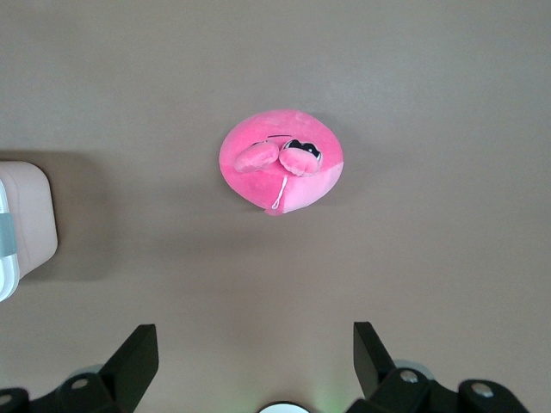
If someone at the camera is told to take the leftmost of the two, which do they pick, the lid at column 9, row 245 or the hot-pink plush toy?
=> the lid
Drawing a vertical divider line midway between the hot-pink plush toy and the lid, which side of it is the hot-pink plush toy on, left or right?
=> right
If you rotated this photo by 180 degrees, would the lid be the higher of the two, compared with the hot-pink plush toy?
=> yes
